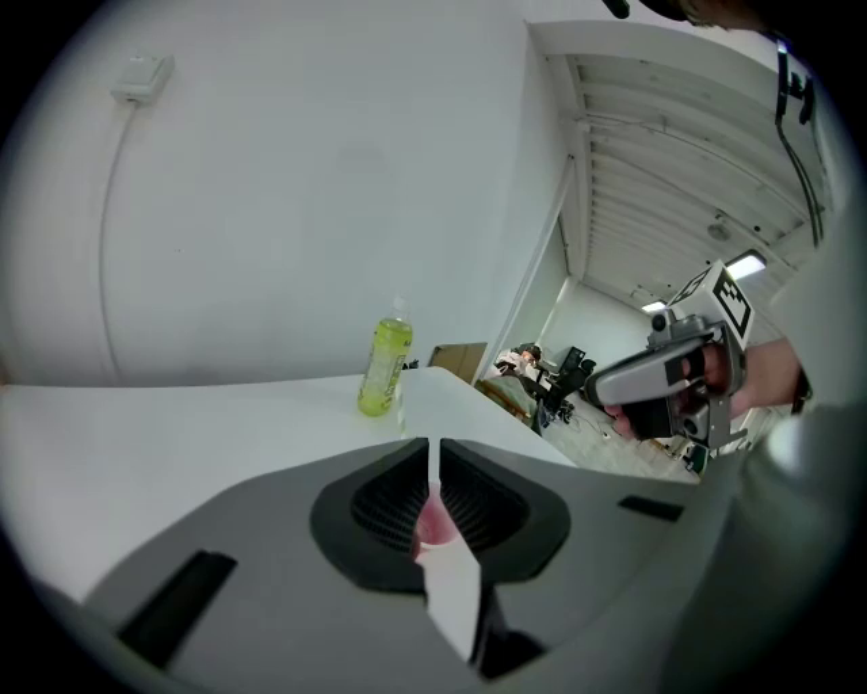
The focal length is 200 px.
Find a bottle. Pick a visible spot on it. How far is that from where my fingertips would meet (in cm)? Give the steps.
Where the fingertips would meet: pixel (449, 439), depth: about 11.0 cm
Bottle: pixel (393, 338), depth: about 30.8 cm
Ahead = object depth - fingertip depth = 30.8 - 11.0 = 19.8 cm
Right of the fingertips: about -7.1 cm
Down from the fingertips: about -6.4 cm
Straight-line distance = sqrt(ahead^2 + right^2 + down^2) = sqrt(19.8^2 + (-7.1)^2 + (-6.4)^2) = 22.0 cm
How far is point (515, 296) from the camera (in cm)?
149.8
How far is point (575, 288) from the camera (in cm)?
439.2
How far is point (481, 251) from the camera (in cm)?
85.3
